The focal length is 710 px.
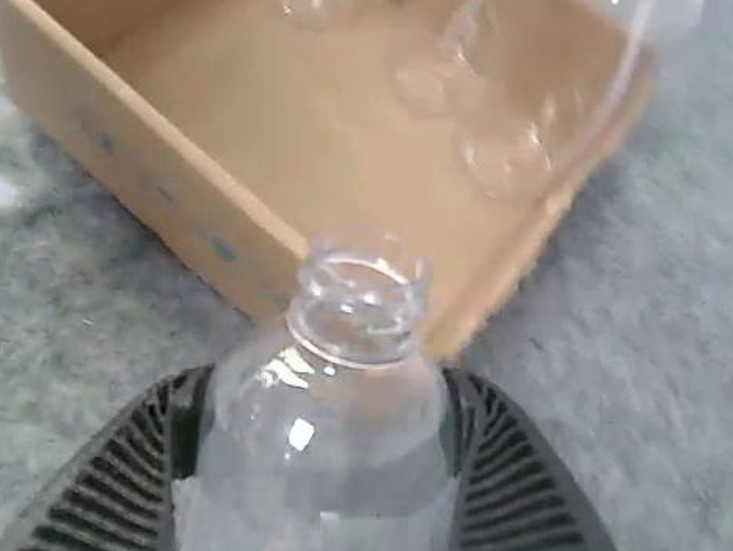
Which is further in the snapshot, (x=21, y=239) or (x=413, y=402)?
(x=21, y=239)

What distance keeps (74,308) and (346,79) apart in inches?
5.42

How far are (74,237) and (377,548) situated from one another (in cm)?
15.5

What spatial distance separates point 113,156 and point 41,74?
30mm

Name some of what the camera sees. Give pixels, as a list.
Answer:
- clear open-necked bottle (330, 396)

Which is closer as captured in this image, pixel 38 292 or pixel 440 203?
pixel 38 292

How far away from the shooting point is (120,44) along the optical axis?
0.256m

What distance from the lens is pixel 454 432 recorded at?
0.386ft

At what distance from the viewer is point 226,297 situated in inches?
8.74

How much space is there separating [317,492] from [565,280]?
181mm

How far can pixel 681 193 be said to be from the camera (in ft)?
0.986

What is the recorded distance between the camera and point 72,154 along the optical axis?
0.739 feet

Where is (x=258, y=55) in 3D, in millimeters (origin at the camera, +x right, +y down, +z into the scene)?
(-42, -86, 274)

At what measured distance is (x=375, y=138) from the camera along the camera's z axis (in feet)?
0.888

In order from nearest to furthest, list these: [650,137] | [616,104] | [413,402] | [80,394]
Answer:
[413,402] → [80,394] → [616,104] → [650,137]

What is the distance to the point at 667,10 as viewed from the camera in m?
0.204

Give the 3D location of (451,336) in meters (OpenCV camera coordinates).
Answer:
(0.021, 0.015, 0.179)

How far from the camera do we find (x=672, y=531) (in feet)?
0.762
